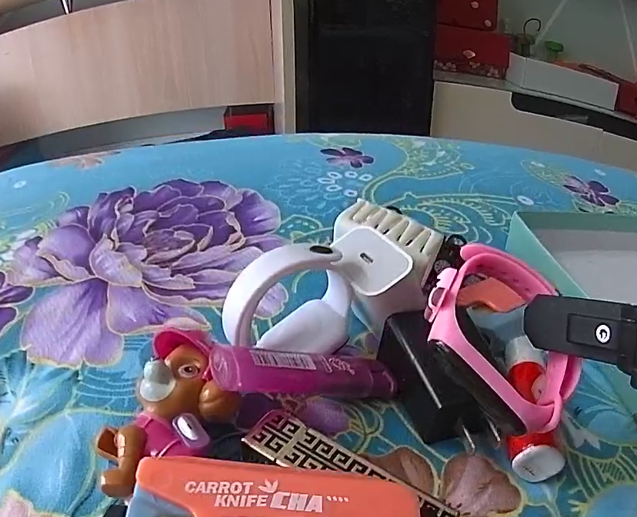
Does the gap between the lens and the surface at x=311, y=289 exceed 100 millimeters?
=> Yes
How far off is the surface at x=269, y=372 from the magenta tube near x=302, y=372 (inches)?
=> 0.6 inches
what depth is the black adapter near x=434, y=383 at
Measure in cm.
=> 17.4 centimeters
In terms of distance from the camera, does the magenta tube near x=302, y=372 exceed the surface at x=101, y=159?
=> No
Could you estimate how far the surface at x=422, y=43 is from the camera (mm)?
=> 1217 millimeters
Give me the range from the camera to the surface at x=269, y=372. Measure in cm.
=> 16.1 centimeters
